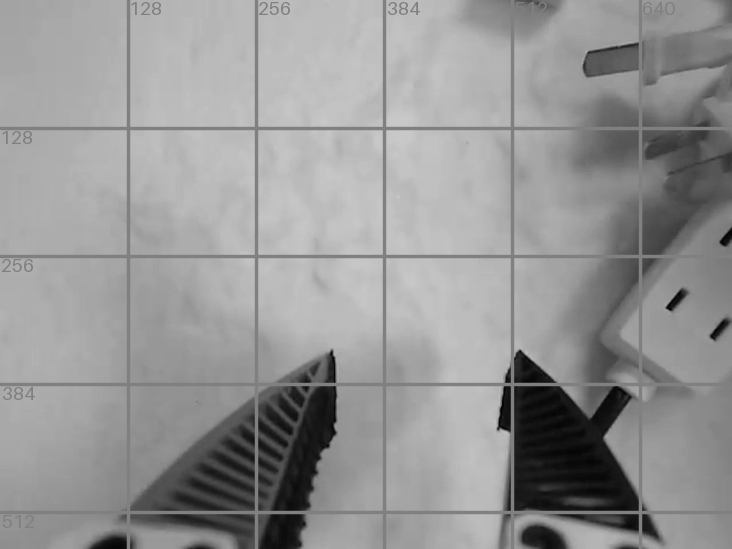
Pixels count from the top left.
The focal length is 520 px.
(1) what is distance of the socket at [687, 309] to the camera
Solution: 13 cm
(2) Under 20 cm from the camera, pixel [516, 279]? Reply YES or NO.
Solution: YES
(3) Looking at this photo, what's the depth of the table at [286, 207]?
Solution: 17 cm
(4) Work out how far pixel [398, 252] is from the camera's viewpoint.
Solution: 16 cm
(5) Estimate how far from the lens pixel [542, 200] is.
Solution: 15 cm
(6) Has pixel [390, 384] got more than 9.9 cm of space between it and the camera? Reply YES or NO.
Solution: YES
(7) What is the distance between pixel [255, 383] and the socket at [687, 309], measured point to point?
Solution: 12 cm
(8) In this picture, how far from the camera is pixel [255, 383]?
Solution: 16 cm
